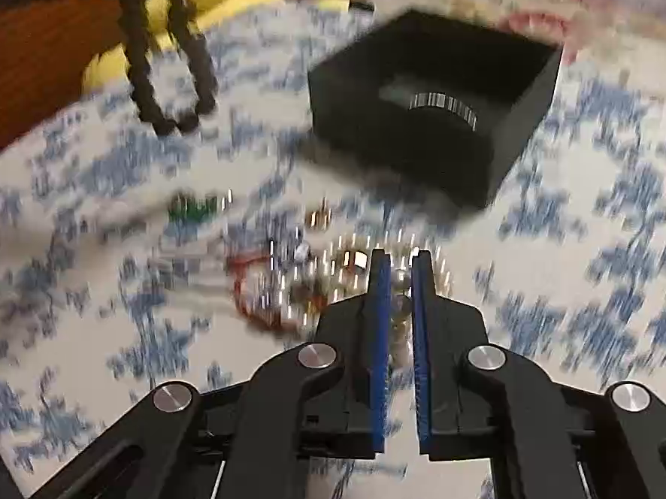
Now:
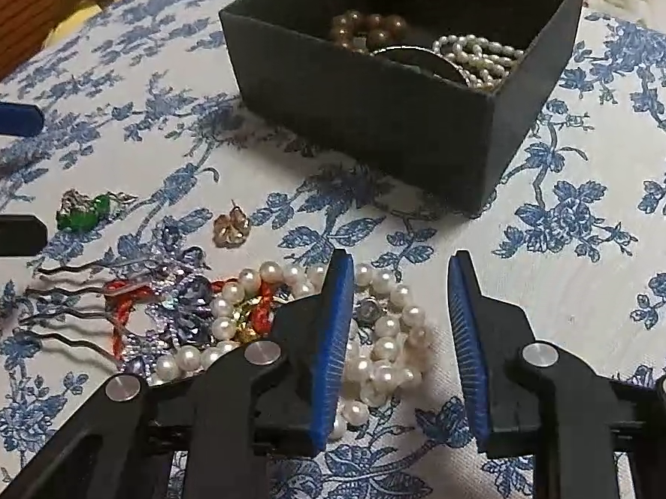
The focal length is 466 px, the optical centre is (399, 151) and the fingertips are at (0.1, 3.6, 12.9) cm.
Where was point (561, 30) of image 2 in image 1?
[541, 92]
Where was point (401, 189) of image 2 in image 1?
[432, 193]
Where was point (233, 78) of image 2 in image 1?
[308, 116]
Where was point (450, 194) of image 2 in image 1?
[466, 196]
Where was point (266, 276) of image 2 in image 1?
[349, 249]
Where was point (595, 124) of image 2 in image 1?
[565, 155]
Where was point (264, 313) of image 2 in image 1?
[352, 273]
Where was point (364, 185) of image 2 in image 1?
[406, 190]
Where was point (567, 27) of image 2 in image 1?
[546, 90]
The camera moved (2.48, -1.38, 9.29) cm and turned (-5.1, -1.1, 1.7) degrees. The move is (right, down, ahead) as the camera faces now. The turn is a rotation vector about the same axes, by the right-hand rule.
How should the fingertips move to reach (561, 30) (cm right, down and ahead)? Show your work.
Same point in image 1: (541, 92)
Lens distortion: too large to triangulate
Depth ~ 18.9 cm
Right of the camera ~ 7.1 cm
Down from the camera ~ -5.2 cm
From the fingertips = (right, down, depth) - fingertips = (7.1, -5.2, 18.9) - (0.1, 3.6, 12.9) = (7.0, -8.8, 6.0) cm
Is that point where the fingertips would close? no
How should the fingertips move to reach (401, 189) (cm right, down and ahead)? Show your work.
Same point in image 1: (432, 193)
Lens distortion: small
Without the rotation = (432, 193) rotated by (5.1, 1.1, -1.7) degrees = (441, 150)
Disparity in x = 441 - 401 = 40 px
Pixels from centre = 441 - 399 = 42 px
Depth = (focal length * move right - pixels from centre * move ahead) / disparity = (466 * 2.48 - 42 * 9.29) / 40 = (1155.68 - 390.18) / 40 = 765.5 / 40 = 19.1 cm
Right of the camera = (x - centre x) * depth / focal length = (401 - 399) * 19.1 / 466 = 0.1 cm
Down from the camera = (y - centre y) * depth / focal length = (189 - 151) * 19.1 / 466 = 1.6 cm
From the fingertips = (right, down, depth) - fingertips = (0.1, 1.6, 19.1) - (0.1, 3.6, 12.9) = (0.0, -2.0, 6.2) cm
Is that point where the fingertips would close? no
